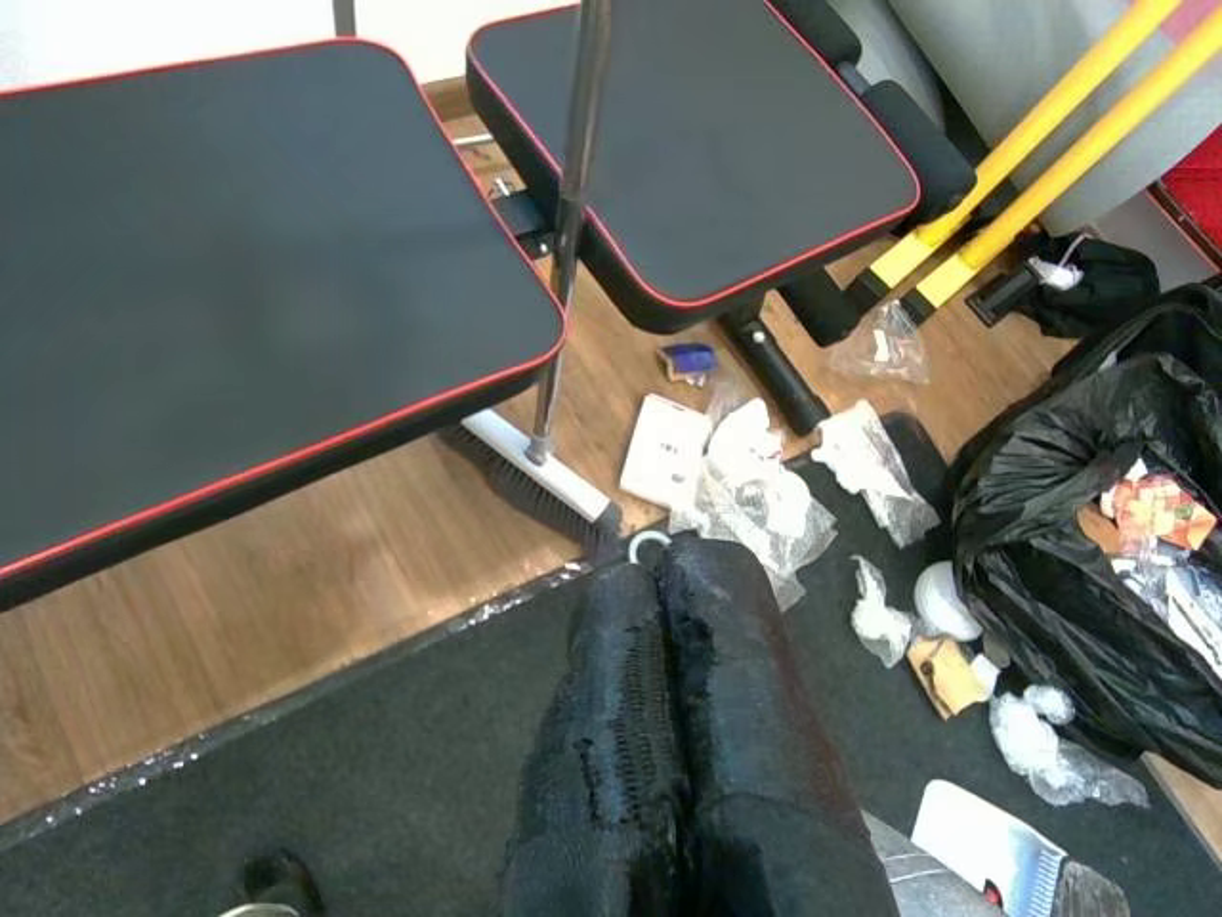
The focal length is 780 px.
What gripper opening do I need for the flat white packet (m)?
0.090 metres
Q: distance between the dark mat and the thin metal pole (m)?
0.577 metres
Estimate depth: the thin metal pole. Give it in m.
0.457 metres
